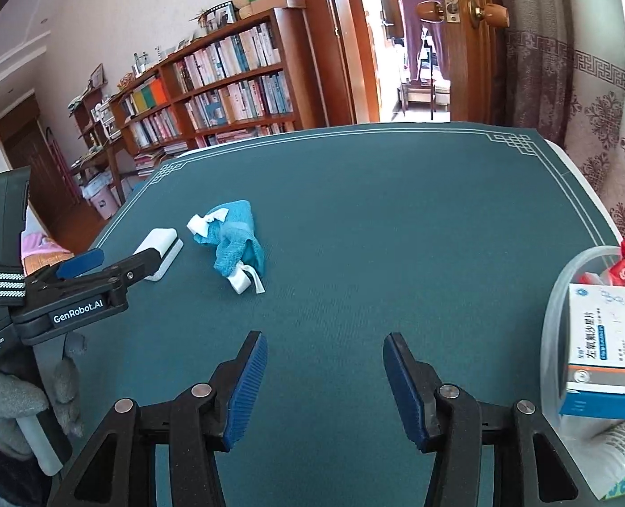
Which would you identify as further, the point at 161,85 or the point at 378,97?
the point at 378,97

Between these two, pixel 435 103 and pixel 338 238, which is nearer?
pixel 338 238

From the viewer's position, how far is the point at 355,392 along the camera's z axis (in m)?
0.154

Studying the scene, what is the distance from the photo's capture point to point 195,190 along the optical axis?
39.9 cm

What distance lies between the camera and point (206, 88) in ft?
3.906

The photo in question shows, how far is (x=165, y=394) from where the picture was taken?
0.577 ft

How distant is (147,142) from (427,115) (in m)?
2.708

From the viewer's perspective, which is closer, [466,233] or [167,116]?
[466,233]

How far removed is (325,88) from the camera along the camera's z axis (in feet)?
3.814

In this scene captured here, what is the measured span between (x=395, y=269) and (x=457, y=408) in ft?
0.506

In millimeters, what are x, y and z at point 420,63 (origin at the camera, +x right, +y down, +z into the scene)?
(934, -1708, 1872)

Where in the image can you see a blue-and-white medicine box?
[609, 343]

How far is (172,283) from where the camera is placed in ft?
0.863

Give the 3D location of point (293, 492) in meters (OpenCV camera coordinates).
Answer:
(-0.013, 0.140, 0.116)

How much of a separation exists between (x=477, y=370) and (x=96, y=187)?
3298 millimetres

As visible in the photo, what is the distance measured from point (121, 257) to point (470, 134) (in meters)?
0.553

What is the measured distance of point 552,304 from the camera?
12.1cm

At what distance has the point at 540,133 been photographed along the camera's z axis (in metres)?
0.502
